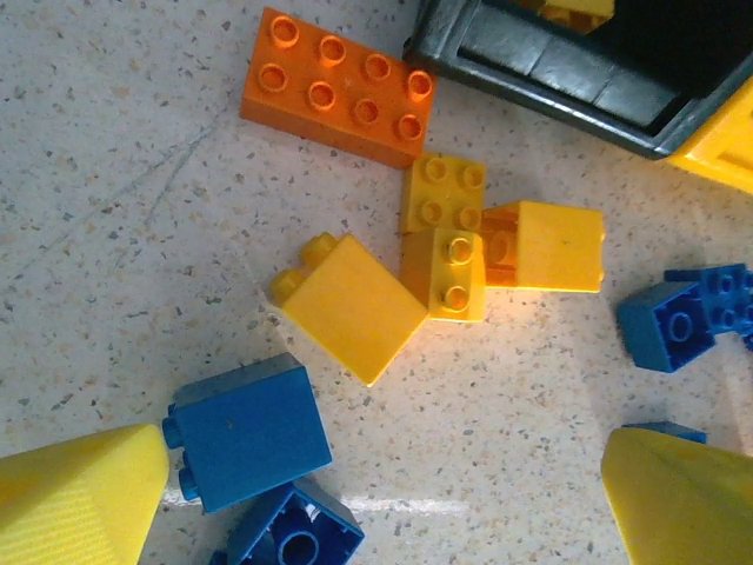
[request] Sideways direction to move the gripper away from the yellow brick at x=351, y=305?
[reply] right
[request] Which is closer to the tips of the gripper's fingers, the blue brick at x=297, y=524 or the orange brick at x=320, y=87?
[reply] the blue brick
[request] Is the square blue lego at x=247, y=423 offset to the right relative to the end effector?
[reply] no
